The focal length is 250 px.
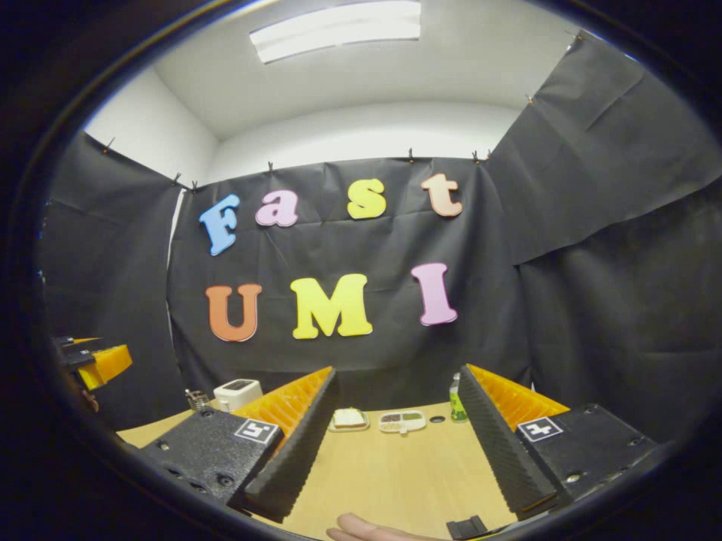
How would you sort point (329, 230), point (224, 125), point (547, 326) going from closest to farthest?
point (547, 326) → point (329, 230) → point (224, 125)

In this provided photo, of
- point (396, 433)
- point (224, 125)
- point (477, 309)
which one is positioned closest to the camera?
point (396, 433)

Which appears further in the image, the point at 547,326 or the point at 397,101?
the point at 397,101

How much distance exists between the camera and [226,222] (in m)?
1.248

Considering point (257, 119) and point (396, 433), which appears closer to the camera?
point (396, 433)

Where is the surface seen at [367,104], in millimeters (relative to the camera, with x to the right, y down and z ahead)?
(-15, -2204, 2229)

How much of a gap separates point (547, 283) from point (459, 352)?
525 millimetres

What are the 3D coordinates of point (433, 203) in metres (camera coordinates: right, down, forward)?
(0.377, -0.410, 1.211)

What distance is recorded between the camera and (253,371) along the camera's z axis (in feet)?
3.266

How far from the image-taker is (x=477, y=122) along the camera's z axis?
194.4cm

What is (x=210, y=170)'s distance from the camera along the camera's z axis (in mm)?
2076

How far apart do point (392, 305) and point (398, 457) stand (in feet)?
2.409

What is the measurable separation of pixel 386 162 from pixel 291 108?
1.905m

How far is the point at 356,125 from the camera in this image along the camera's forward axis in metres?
2.094

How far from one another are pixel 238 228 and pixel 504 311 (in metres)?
1.470

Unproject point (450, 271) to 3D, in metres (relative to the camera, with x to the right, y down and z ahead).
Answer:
(0.415, 0.005, 1.076)

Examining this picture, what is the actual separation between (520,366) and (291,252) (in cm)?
129.6

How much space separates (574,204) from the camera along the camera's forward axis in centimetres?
56.0

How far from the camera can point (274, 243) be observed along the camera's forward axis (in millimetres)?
1202

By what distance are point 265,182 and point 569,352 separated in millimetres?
1831

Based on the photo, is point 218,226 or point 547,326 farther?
point 218,226

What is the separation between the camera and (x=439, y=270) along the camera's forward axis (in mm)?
1087

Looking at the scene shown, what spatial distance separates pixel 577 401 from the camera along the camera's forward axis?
1.573 ft
